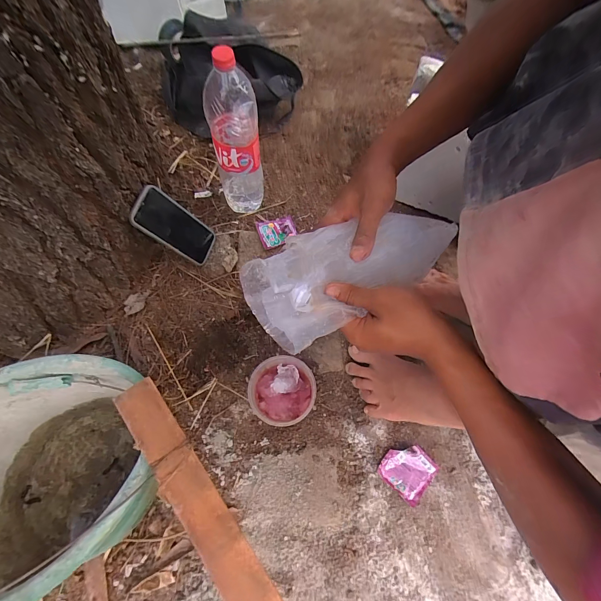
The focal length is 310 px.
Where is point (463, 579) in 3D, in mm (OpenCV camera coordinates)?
(226, 386, 436)

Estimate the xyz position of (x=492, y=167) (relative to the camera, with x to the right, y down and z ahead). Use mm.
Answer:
(135, -93, 221)

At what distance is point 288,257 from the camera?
334mm

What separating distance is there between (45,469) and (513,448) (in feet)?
2.07

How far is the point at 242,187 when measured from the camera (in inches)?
27.83

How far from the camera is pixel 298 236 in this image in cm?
34.2

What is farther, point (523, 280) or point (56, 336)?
point (56, 336)

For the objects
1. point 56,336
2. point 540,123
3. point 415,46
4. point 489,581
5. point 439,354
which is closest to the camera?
point 540,123

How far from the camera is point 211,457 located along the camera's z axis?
0.50 metres

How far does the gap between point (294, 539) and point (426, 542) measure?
0.624 ft

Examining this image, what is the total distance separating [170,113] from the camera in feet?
2.92

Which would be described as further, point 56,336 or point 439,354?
point 56,336

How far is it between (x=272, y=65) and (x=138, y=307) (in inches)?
28.47

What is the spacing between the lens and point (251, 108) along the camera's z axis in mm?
508

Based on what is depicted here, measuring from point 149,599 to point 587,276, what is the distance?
60.9 cm

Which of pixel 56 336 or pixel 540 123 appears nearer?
pixel 540 123

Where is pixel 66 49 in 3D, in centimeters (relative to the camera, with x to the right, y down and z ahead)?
(-26.8, -28.7, 36.0)

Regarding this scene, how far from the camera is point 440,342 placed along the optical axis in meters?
0.28

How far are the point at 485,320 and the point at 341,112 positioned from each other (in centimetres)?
87.7

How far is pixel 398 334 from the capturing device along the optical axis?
0.30m

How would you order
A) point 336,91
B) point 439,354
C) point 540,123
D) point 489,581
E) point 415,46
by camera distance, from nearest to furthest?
point 540,123 < point 439,354 < point 489,581 < point 336,91 < point 415,46

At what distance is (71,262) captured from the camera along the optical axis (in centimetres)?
49.6

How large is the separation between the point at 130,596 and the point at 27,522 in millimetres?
190
